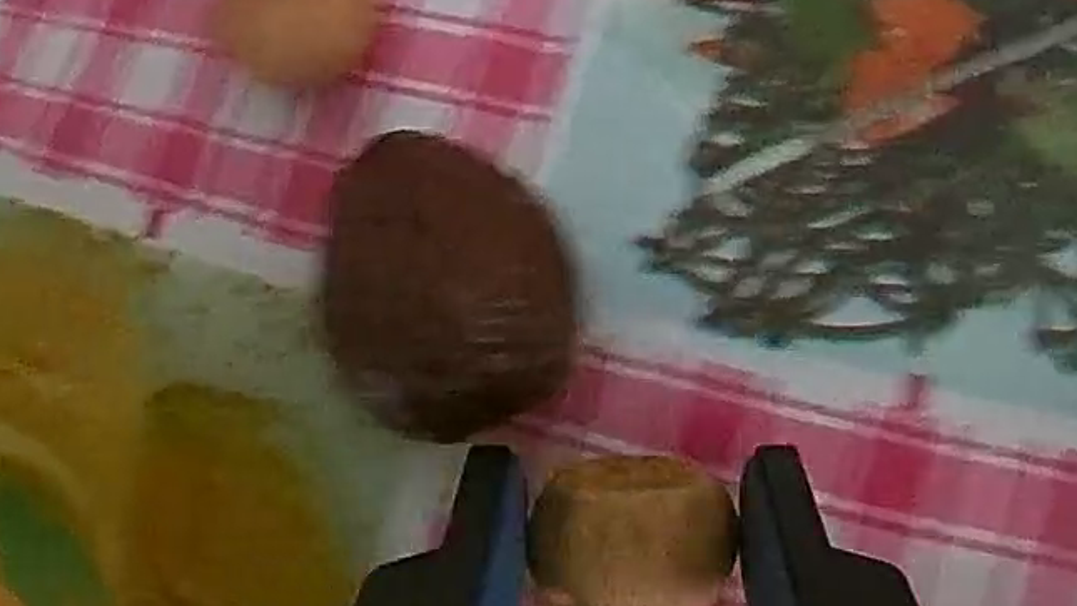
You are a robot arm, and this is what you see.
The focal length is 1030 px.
Measured horizontally, which side edge of the photo is a longer distance from the small tan round fruit at (296, 4): left or right? Answer: right
If the small tan round fruit at (296, 4) were shoved to the left across the picture, would it head toward the edge or the middle? Answer: the edge
